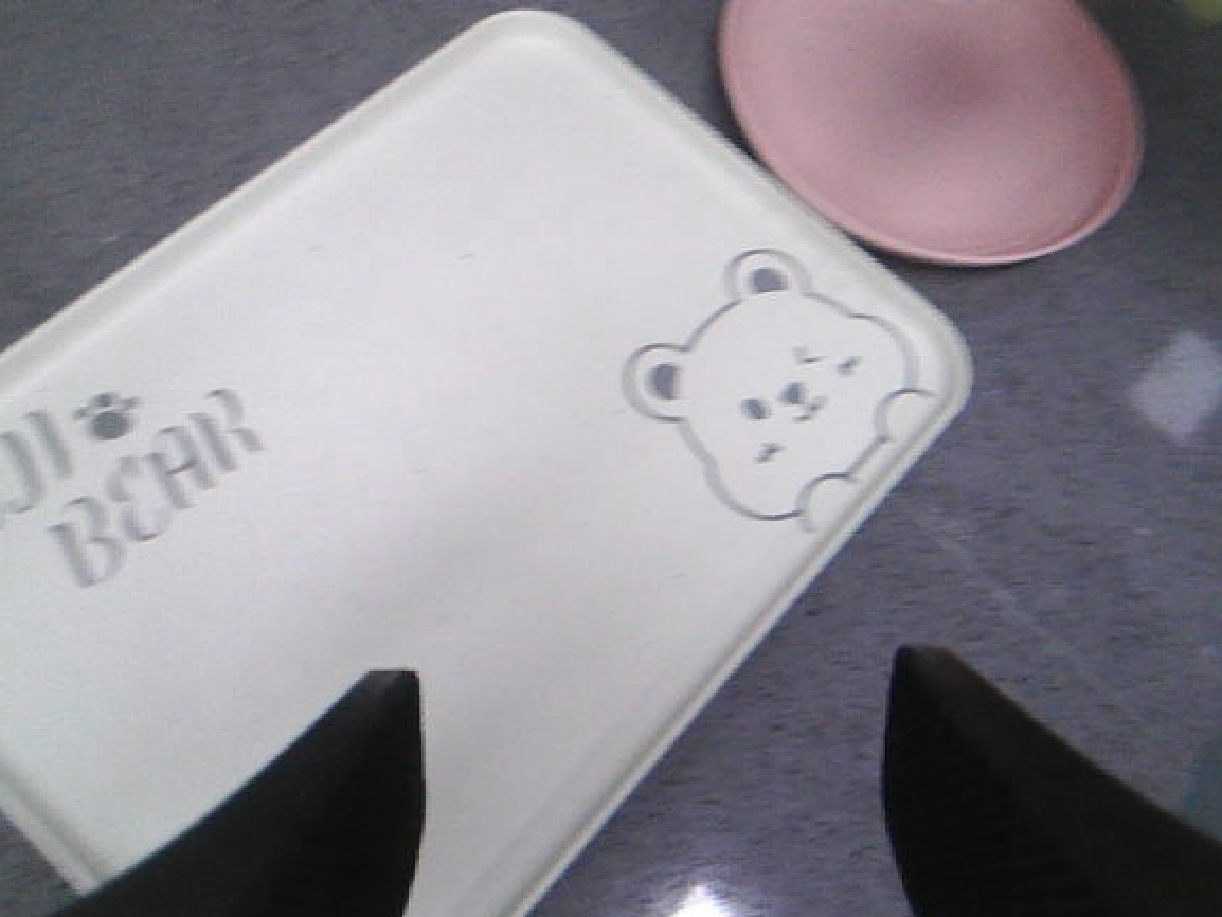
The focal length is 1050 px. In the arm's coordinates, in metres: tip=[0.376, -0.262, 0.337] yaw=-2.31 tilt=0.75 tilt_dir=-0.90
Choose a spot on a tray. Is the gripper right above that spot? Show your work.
Tray: pixel (507, 401)
Where the gripper would land: (523, 812)
Gap right in the picture ≈ -0.013 m
Gap up in the picture ≈ 0.154 m
Picture right, in the arm's axes = (cos(yaw), sin(yaw)) = (cos(-2.31), sin(-2.31)) = (-0.674, -0.739)
Picture up, in the arm's axes = (-sin(yaw), cos(yaw)) = (0.739, -0.674)
Move = gap right × picture right + gap up × picture up = -0.013 × (-0.674, -0.739) + 0.154 × (0.739, -0.674) = (0.123, -0.094) m
Goal = tip + move = (0.376, -0.262) + (0.123, -0.094) = (0.499, -0.356) m
Length of the move = √(0.123² + (-0.094)²) = 0.155 m
Lined up (within 0.02 m)? 0.155 ≥ 0.02, so no
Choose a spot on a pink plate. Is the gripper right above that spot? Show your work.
Pink plate: pixel (962, 132)
Where the gripper would land: (523, 812)
Gap right in the picture ≈ 0.193 m
Gap up in the picture ≈ 0.310 m
Picture right, in the arm's axes = (cos(yaw), sin(yaw)) = (cos(-2.31), sin(-2.31)) = (-0.674, -0.739)
Picture up, in the arm's axes = (-sin(yaw), cos(yaw)) = (0.739, -0.674)
Move = gap right × picture right + gap up × picture up = 0.193 × (-0.674, -0.739) + 0.310 × (0.739, -0.674) = (0.099, -0.352) m
Goal = tip + move = (0.376, -0.262) + (0.099, -0.352) = (0.475, -0.614) m
Length of the move = √(0.099² + (-0.352)²) = 0.366 m
Lined up (within 0.02 m)? 0.366 ≥ 0.02, so no
